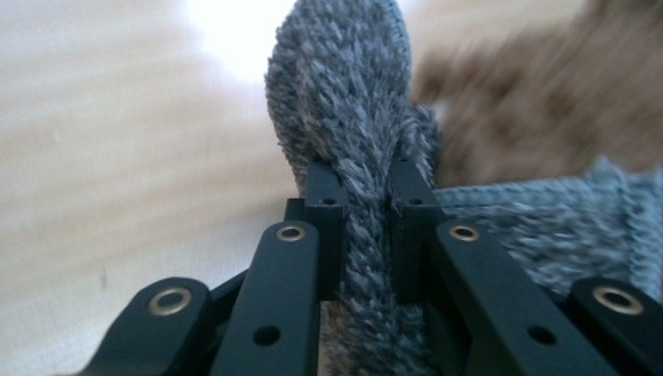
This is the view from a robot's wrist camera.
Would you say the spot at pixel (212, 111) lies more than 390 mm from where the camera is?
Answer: nope
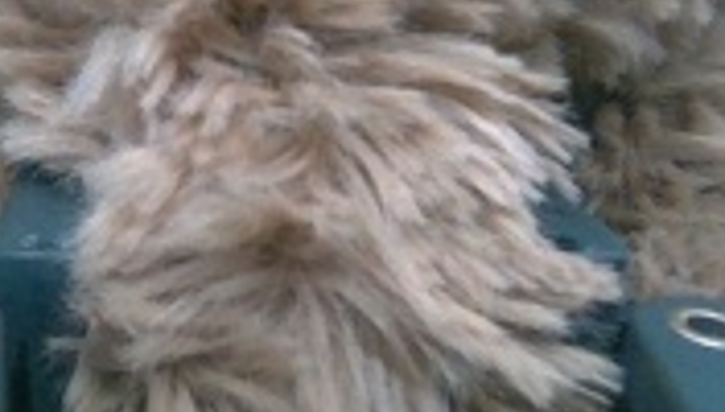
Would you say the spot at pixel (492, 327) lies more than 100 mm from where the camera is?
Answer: nope
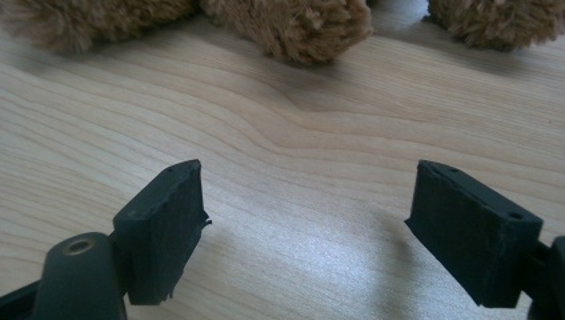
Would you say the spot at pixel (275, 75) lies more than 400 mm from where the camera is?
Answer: nope
